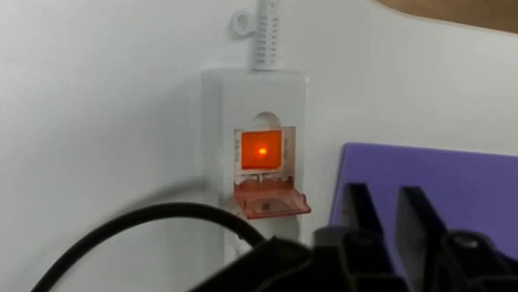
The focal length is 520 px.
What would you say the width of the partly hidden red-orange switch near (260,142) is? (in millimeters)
Close to 21 mm.
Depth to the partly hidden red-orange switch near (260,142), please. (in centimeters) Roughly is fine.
Close to 27 cm.
